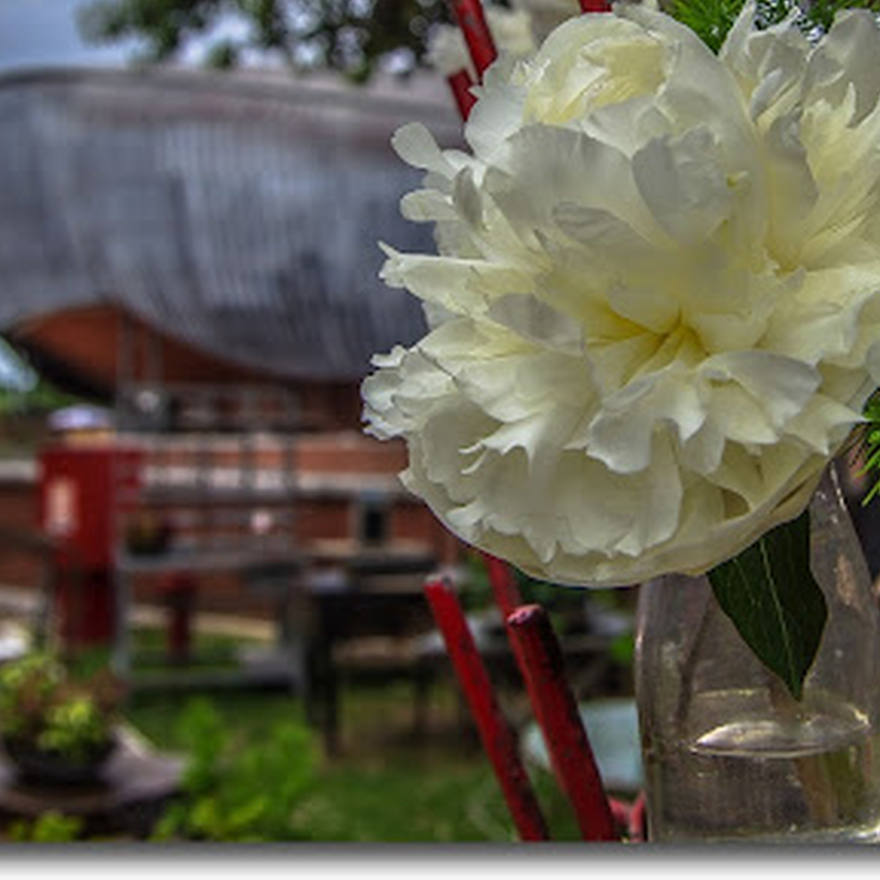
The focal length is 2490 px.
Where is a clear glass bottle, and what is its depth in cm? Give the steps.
Location: (753, 716)
Edges: (734, 841), (829, 469)
Span in pixels = sqrt((829 - 734)**2 + (841 - 469)**2) = 384 px
Actual span ~ 10.5 cm
Depth = focal length * actual span / span in pixels = 2490 * 10.5 / 384 = 68.1 cm
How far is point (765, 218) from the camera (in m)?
0.581
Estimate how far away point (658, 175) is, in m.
0.563
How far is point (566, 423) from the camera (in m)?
0.581
